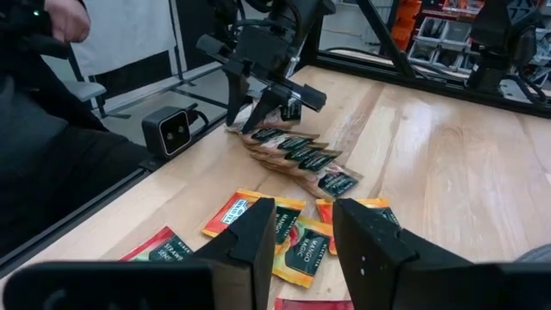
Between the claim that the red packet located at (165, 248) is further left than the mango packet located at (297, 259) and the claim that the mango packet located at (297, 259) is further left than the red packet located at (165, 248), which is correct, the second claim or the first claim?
the first claim
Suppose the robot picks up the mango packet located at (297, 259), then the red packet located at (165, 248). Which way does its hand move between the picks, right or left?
left
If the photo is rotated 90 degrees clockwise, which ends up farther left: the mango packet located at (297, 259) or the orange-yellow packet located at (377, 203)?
the mango packet
